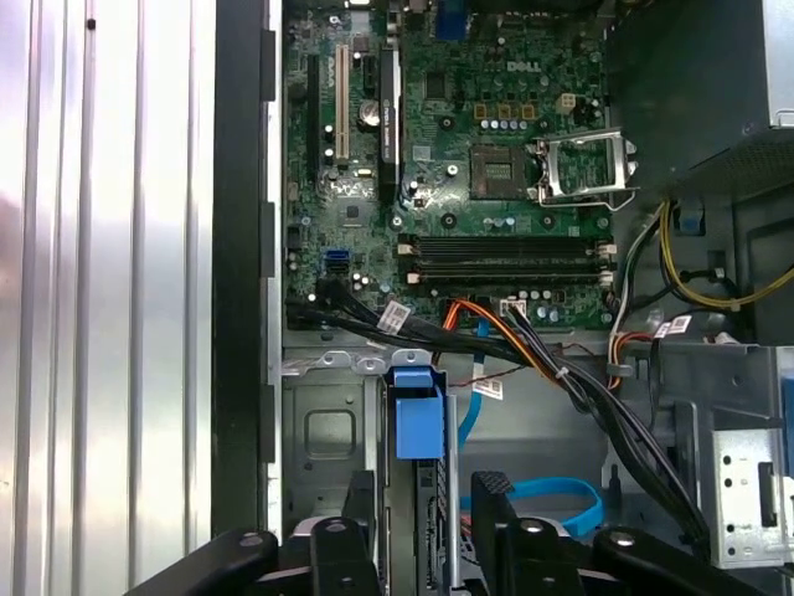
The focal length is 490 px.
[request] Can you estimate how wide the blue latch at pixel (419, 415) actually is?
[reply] 0.8 inches
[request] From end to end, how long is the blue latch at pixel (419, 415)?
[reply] 1.6 inches
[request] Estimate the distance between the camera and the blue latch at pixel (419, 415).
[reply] 8.5 inches
